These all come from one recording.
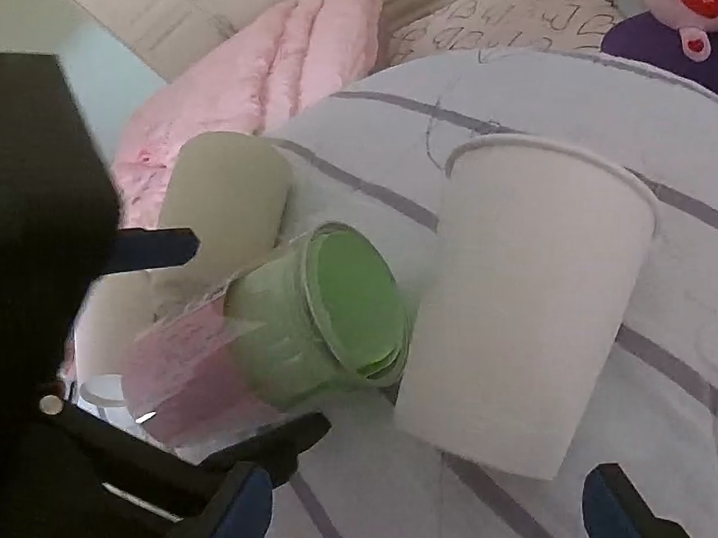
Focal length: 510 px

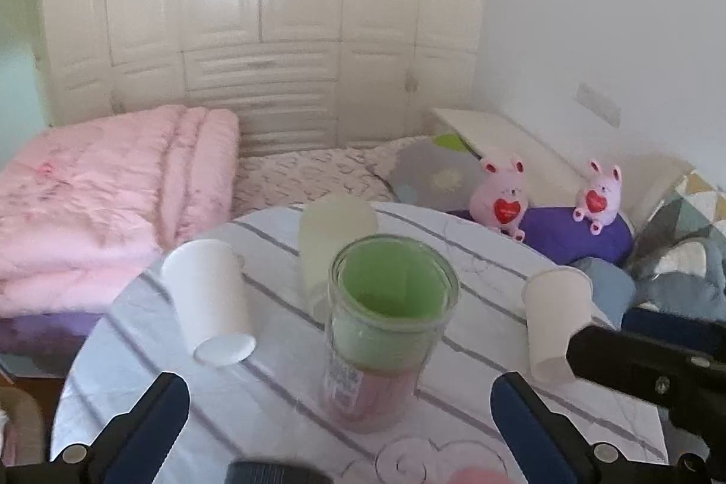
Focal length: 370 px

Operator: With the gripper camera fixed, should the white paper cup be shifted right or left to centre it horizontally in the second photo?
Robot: right
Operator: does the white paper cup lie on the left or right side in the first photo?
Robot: right
